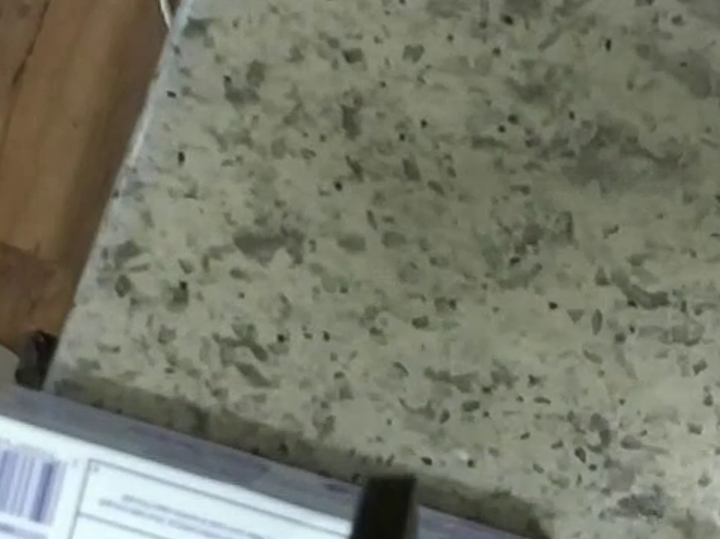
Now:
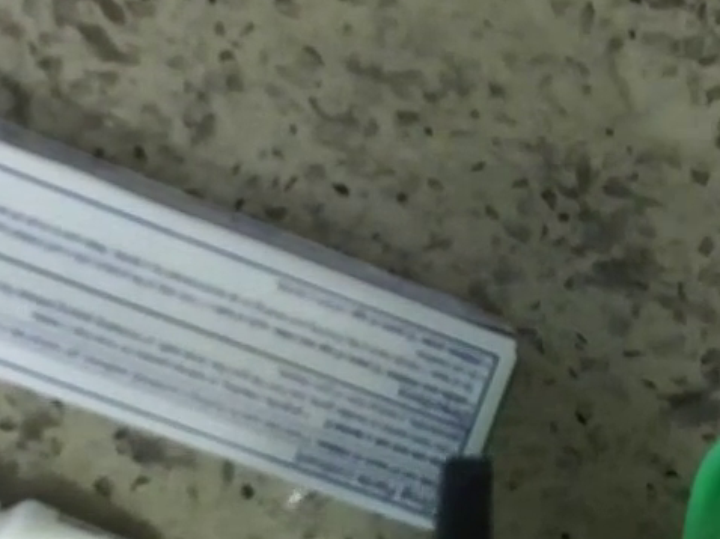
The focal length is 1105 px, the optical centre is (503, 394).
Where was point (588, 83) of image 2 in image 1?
[602, 368]
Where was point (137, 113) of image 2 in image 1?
[280, 420]
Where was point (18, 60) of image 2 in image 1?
[198, 392]
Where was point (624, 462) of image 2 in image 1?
out of view
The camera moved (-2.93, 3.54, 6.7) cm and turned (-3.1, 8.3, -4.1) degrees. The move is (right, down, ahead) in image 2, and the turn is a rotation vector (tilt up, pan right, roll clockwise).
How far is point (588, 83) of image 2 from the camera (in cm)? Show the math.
Match in image 1: (602, 368)
Lens distortion: small
With the camera's turn undone = (602, 368) rotated by (3.1, -8.3, 4.1) degrees = (445, 310)
Shift in y = 310 - 83 = 227 px
Pixels from centre = 310 - 394 = -84 px
Depth = (focal length * move down - pixels from centre * move ahead) / shift = (1105 * 3.54 - (-84) * 6.7) / 227 = (3911.7 - (-562.8)) / 227 = 4474.5 / 227 = 19.7 cm
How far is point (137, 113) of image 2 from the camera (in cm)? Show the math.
Match in image 1: (280, 420)
Lens distortion: small
With the camera's turn undone = (280, 420) rotated by (3.1, -8.3, 4.1) degrees = (108, 337)
Shift in y = 337 - 113 = 224 px
Pixels from centre = 337 - 394 = -57 px
Depth = (focal length * move down - pixels from centre * move ahead) / shift = (1105 * 3.54 - (-57) * 6.7) / 224 = (3911.7 - (-381.9)) / 224 = 4293.6 / 224 = 19.2 cm
